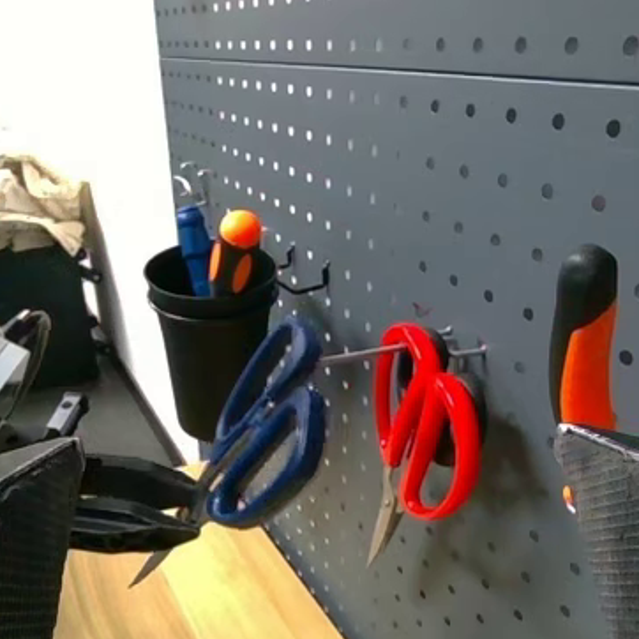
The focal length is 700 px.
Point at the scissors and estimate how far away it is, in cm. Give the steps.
Pixel: (272, 406)
Endpoints: (235, 526), (313, 331)
Size in the image = sqrt((313 - 235)**2 + (526 - 331)**2) = 210 px
Real size ~ 8.4 cm
Distance = focal length * real size / size in the image = 700 * 8.4 / 210 = 28.0 cm
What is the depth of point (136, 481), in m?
0.32
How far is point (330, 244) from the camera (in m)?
0.40
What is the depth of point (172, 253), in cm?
43.5
